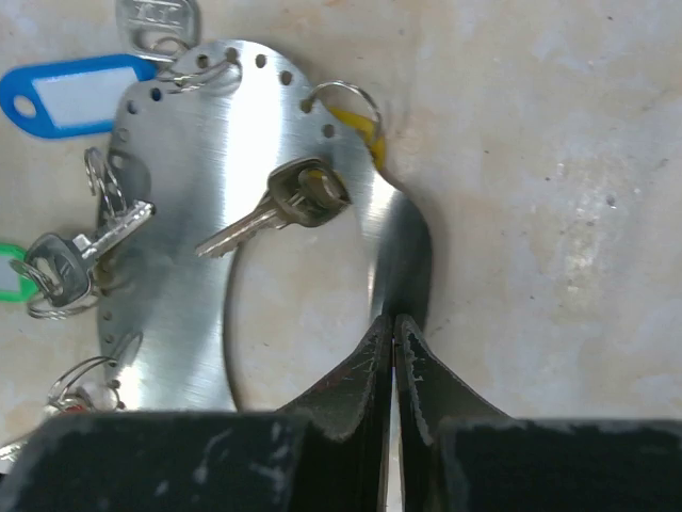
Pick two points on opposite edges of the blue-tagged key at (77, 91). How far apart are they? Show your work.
Physical span ≈ 2.3 cm
Endpoints: (74, 60), (83, 135)
Span in the image = √((83 - 74)² + (135 - 60)²) = 76 px
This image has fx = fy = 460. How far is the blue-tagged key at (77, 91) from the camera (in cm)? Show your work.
Depth = focal length · physical span / span in the image = 460 · 2.3 / 76 = 13.9 cm
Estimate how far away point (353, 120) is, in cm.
14.4
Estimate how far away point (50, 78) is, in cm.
13.9
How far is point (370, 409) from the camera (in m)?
0.076
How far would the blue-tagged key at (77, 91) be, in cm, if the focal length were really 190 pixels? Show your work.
Depth = focal length · physical span / span in the image = 190 · 2.3 / 76 = 5.7 cm
